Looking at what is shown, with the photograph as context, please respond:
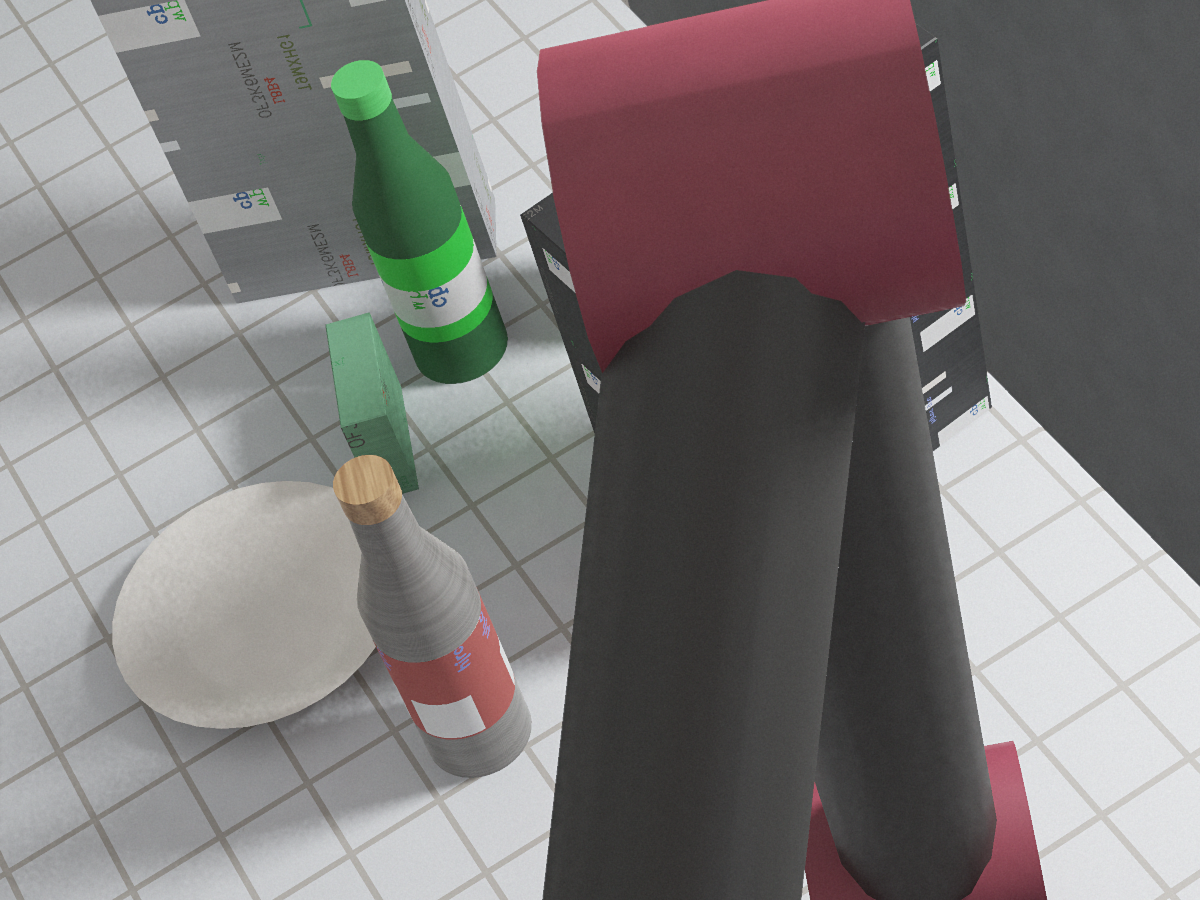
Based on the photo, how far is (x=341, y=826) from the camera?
141.2cm

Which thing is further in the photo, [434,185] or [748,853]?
[434,185]

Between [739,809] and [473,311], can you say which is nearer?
[739,809]

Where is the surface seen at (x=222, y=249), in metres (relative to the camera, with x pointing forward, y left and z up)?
(1.635, 0.238, 0.126)

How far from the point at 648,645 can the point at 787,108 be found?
144 millimetres

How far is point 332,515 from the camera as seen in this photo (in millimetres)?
1529

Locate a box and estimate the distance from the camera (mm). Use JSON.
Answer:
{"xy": [370, 397], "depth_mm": 1502}

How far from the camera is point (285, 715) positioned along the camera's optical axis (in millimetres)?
1440

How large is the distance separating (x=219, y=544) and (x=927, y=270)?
0.922 meters

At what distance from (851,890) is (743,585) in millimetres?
476

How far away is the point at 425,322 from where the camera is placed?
155.0 centimetres

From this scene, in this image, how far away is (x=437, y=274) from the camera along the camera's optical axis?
151.9 centimetres

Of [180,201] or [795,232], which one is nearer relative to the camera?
[795,232]

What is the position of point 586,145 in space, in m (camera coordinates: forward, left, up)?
(0.675, 0.004, 0.079)

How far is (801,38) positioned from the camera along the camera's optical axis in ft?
2.223

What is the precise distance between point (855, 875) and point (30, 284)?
0.838 metres

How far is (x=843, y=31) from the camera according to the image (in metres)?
0.676

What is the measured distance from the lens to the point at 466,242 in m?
1.526
